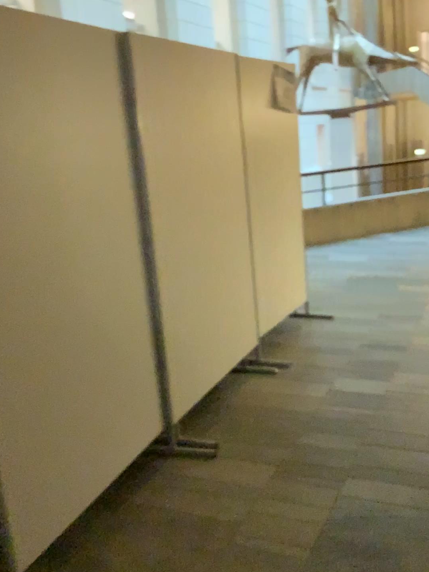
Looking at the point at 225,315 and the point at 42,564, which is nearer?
the point at 42,564

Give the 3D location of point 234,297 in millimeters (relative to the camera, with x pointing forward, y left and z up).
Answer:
(3887, -120, -68)

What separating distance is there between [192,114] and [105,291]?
46.9 inches

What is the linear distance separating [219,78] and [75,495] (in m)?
2.38

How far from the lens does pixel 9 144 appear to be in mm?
2056

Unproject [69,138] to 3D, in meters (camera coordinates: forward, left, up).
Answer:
(2.37, 0.54, 0.55)

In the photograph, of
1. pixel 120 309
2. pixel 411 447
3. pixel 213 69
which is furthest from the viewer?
pixel 213 69

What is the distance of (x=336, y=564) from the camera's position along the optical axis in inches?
88.2

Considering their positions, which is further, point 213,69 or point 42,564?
point 213,69

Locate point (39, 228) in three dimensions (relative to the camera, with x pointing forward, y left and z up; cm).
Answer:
(221, 60, 20)

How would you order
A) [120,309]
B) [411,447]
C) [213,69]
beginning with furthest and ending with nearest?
[213,69]
[411,447]
[120,309]

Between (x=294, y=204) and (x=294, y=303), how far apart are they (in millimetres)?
750

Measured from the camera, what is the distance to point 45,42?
7.31 feet

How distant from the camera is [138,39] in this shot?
2.81 m

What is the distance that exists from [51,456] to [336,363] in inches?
88.4

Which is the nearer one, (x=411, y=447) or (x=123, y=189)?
(x=123, y=189)

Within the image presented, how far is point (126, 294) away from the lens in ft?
9.10

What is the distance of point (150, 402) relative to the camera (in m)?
3.01

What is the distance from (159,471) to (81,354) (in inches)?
31.7

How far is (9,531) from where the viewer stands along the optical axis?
81.5 inches

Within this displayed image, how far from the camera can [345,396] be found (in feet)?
11.8

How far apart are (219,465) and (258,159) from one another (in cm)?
212

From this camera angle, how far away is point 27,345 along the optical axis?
2.15 metres
